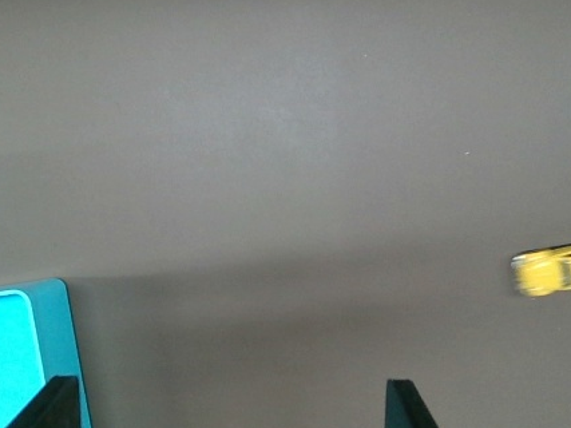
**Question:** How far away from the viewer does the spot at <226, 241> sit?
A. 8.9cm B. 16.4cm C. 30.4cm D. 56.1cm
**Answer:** D. 56.1cm

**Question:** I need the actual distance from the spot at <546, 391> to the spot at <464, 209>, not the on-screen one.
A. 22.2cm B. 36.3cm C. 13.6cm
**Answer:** A. 22.2cm

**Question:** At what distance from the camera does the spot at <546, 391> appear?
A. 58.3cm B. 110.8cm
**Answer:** A. 58.3cm

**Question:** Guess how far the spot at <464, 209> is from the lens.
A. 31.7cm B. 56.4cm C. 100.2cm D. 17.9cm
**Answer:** B. 56.4cm

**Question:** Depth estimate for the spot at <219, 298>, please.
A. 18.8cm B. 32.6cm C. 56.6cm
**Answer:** C. 56.6cm

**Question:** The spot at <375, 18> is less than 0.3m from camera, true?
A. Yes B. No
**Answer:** B. No

